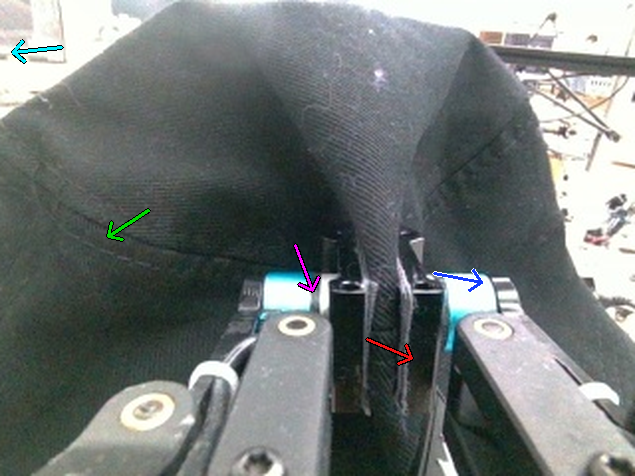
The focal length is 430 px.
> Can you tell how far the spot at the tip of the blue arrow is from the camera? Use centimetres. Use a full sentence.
In this image, the depth of the spot at the tip of the blue arrow is roughly 8.8 centimeters.
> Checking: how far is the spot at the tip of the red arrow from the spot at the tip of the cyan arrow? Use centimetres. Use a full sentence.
Taking depth into account, the spot at the tip of the red arrow and the spot at the tip of the cyan arrow are 189.7 centimeters apart.
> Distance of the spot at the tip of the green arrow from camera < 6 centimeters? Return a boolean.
False
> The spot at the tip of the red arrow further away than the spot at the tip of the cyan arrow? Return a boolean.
False
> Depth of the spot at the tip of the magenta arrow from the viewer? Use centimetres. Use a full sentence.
The z-distance from the camera to the spot at the tip of the magenta arrow is 8.9 centimeters.
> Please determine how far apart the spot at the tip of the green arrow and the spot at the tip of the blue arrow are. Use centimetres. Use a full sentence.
The Euclidean distance from the spot at the tip of the green arrow to the spot at the tip of the blue arrow measures 11.1 centimeters.
